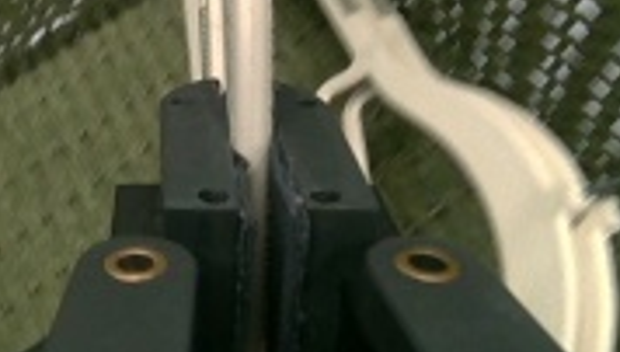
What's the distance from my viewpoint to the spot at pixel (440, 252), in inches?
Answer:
3.1 inches
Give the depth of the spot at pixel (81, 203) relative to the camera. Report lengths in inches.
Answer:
12.2 inches
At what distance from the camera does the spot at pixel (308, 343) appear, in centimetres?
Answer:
8.5 centimetres
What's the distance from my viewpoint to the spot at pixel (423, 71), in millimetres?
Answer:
251 millimetres
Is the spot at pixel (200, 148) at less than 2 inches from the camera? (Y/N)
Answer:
N
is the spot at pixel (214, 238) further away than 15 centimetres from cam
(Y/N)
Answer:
N
